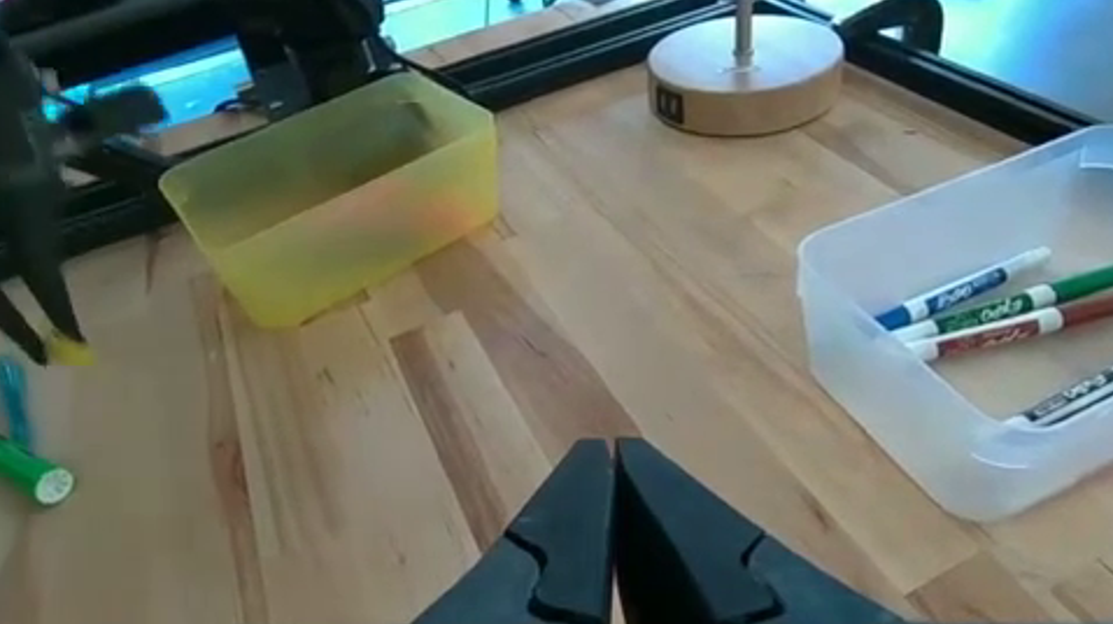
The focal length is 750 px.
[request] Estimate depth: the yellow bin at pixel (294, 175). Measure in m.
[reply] ~0.519 metres
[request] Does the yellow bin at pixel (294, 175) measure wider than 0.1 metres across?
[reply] yes
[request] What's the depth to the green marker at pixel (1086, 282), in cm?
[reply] ~35.3 centimetres
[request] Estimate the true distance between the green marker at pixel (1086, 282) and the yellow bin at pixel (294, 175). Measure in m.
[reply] ~0.469 metres
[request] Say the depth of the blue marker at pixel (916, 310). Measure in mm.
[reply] ~359 millimetres
